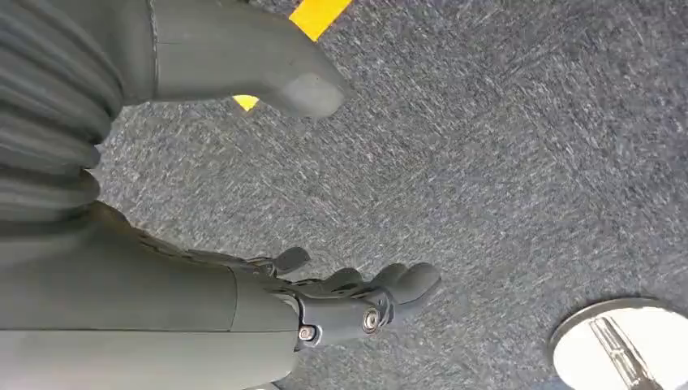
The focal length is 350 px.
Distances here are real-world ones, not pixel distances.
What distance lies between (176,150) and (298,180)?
27.7cm

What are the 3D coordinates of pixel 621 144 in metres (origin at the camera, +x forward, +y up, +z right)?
(0.621, 0.095, 0.496)

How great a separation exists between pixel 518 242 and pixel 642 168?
0.253 metres

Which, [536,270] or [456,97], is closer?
[456,97]

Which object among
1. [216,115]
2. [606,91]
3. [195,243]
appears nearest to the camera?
[606,91]

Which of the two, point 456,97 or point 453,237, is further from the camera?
point 453,237

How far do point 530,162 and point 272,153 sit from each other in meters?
0.507

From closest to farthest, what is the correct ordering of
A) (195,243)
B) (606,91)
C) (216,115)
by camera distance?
1. (606,91)
2. (216,115)
3. (195,243)

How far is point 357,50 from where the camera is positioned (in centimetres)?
61.9

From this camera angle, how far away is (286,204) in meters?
0.783

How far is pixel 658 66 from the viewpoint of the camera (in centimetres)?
56.3

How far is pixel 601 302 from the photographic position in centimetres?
76.4

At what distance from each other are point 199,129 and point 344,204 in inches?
13.54

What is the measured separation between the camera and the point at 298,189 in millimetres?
762

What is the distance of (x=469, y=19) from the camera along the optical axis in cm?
57.1

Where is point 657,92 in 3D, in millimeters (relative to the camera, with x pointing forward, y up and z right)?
(578, 175, 521)

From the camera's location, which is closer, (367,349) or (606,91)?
(606,91)

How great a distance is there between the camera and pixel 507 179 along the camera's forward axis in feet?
2.233

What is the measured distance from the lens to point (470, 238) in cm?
75.0

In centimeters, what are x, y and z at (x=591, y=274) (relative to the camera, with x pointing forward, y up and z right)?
(74.2, -16.4, 52.6)

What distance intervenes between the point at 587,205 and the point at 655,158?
13.2cm

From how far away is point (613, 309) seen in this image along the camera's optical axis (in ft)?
2.441

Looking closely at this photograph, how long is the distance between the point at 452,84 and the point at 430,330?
59.0cm
